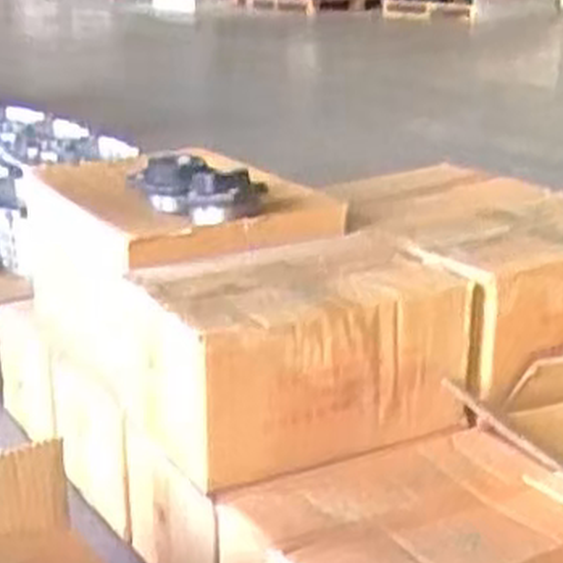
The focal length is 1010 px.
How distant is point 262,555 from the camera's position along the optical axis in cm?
87.4

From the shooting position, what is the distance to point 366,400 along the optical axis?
1019mm

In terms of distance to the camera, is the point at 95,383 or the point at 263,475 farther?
the point at 95,383

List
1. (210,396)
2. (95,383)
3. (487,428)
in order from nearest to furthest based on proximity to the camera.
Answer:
(210,396)
(487,428)
(95,383)

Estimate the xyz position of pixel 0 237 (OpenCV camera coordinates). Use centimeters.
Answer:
(-59.9, -9.3, 212.7)

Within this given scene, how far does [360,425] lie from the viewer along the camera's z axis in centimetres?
102.6

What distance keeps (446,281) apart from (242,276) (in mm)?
212

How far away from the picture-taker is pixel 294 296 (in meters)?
1.049

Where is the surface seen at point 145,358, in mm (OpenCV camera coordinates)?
(-139, 79, 1024)

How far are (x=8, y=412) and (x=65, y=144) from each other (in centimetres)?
116.5

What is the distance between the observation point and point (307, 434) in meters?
1.001

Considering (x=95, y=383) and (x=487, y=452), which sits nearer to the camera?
(x=487, y=452)

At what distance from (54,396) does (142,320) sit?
471mm

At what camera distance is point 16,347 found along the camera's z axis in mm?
1469

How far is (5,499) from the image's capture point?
85.1 cm

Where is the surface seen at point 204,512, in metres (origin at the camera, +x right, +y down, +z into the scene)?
(-0.074, 0.222, 0.961)

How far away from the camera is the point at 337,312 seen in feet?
3.165

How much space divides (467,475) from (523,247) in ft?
0.996

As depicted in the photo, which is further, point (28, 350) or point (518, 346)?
point (28, 350)

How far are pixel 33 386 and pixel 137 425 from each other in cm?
42.3

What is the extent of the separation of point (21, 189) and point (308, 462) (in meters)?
1.240

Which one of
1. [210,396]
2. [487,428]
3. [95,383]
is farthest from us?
[95,383]

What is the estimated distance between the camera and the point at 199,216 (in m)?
1.137
